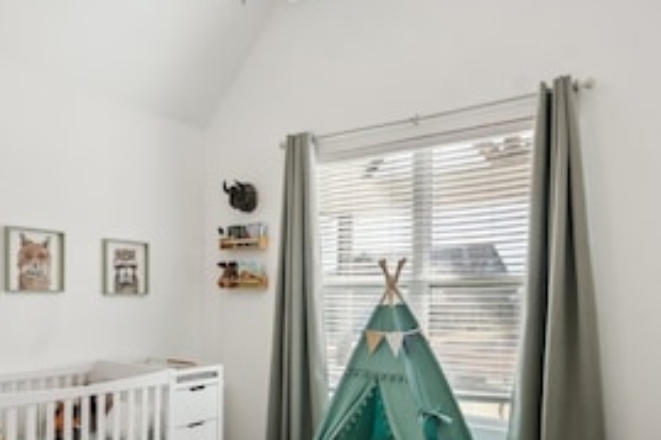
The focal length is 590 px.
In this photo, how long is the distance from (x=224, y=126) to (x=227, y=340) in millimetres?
1559

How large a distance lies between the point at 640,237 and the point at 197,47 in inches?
108

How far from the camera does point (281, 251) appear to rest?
3905mm

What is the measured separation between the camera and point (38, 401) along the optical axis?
236 centimetres

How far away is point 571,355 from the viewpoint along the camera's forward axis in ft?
9.70

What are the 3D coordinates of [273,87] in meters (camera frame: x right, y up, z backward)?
(-0.44, 0.87, -4.18)

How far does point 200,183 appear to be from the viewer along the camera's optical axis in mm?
4395

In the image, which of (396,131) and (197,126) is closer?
(396,131)

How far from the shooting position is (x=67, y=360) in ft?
10.9

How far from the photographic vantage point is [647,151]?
3047 millimetres

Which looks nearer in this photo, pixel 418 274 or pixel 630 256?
pixel 630 256

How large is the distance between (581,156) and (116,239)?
8.77ft

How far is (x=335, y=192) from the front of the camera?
3937 millimetres

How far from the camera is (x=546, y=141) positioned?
10.4 feet

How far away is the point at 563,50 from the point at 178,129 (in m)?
2.45

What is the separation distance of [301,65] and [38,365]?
2522 millimetres

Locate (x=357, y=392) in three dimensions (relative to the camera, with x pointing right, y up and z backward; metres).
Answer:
(0.11, -0.87, -2.91)

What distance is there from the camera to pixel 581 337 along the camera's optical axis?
9.58 feet

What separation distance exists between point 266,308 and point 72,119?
1747 mm

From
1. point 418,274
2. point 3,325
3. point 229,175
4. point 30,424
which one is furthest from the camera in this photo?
point 229,175

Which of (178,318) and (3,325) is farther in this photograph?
(178,318)

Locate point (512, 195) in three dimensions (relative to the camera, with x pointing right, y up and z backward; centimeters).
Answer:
(92, 10, -338)

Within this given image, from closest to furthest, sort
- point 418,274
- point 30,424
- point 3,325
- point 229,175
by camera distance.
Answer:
point 30,424, point 3,325, point 418,274, point 229,175
